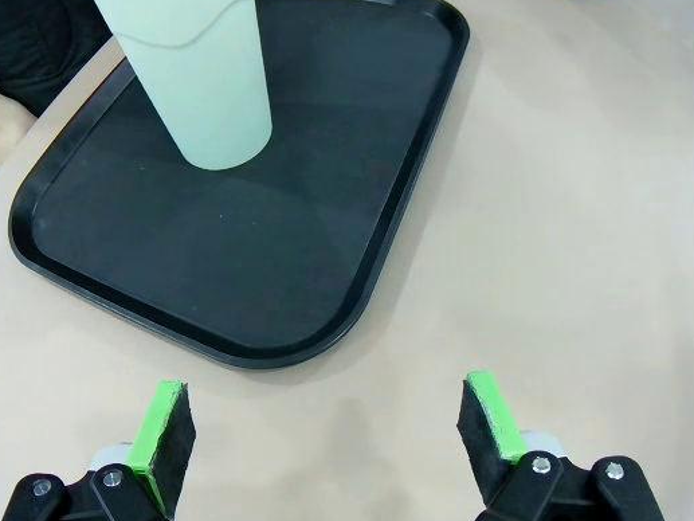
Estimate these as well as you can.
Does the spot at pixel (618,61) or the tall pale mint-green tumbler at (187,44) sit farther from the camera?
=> The spot at pixel (618,61) is further.
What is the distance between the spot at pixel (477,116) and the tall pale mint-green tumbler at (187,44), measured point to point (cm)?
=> Looks like 20.3 cm.
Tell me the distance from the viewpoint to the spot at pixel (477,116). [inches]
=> Somewhere near 12.8 in.
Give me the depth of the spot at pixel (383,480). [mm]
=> It's 218 mm away.
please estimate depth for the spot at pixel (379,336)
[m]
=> Around 0.254 m.
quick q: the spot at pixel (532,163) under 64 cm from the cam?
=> Yes
